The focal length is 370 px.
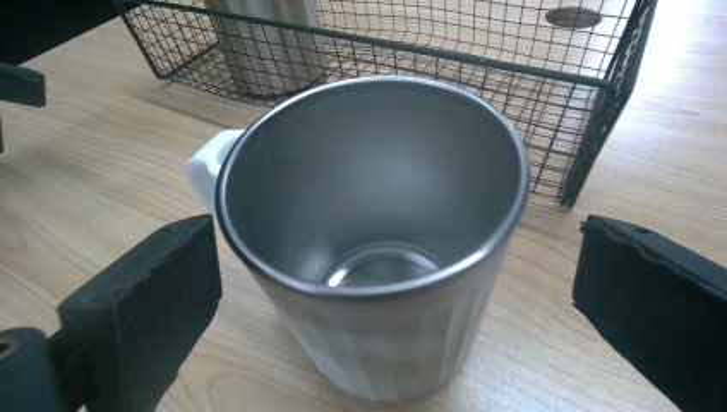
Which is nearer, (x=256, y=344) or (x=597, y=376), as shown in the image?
(x=597, y=376)

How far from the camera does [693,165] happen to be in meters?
0.22

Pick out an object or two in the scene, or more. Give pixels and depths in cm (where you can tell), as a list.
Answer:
- mug (378, 241): 18.3 cm
- black wire basket (602, 129)

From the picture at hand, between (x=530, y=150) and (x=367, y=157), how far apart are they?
14.2 centimetres

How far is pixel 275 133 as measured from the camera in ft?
0.43

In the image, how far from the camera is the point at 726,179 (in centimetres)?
21.2

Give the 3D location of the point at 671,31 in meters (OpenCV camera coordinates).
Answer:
(0.269, -0.151, 0.323)

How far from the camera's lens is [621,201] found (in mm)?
209

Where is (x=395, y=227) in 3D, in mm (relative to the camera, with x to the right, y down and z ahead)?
(15, 10, 177)

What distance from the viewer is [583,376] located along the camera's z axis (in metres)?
0.15

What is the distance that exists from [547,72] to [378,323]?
13.5 centimetres

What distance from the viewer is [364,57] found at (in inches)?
13.75

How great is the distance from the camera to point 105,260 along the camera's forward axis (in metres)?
0.22

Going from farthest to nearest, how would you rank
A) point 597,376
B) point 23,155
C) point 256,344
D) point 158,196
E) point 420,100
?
point 23,155, point 158,196, point 256,344, point 597,376, point 420,100

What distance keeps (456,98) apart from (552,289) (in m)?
0.11

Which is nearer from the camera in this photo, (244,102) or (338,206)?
(338,206)

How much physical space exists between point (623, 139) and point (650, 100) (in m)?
0.05

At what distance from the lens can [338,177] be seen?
15.7 cm
